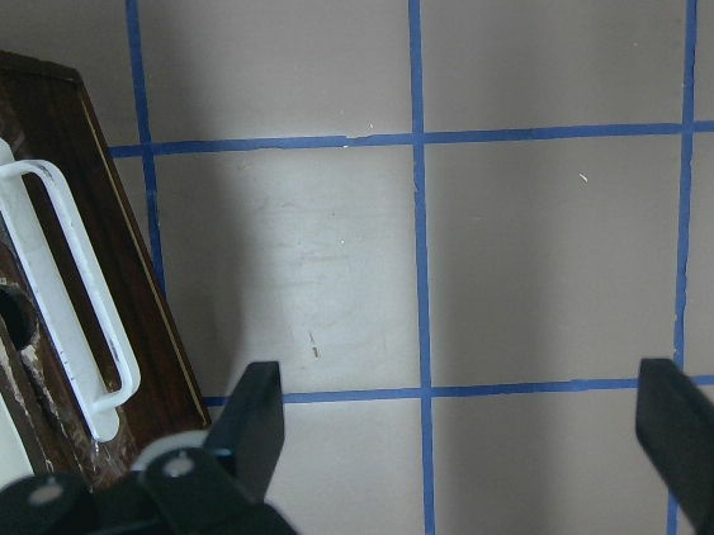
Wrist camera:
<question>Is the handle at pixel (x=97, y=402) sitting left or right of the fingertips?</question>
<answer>left</answer>
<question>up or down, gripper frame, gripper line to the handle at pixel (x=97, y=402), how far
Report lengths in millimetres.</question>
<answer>down: 112 mm</answer>
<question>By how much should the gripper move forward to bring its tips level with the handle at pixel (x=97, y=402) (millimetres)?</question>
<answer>187 mm</answer>
